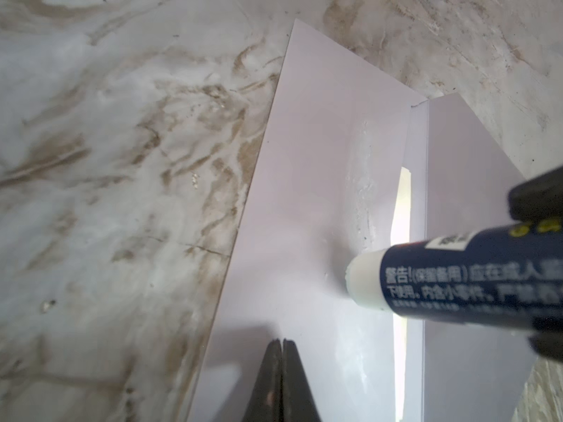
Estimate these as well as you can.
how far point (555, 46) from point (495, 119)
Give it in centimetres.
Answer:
21.5 centimetres
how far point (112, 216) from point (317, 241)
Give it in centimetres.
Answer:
8.8 centimetres
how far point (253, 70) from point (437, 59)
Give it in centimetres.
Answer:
16.6 centimetres
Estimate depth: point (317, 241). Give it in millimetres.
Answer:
118 millimetres
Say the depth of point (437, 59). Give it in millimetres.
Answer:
200 millimetres
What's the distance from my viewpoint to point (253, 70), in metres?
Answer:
0.132 metres
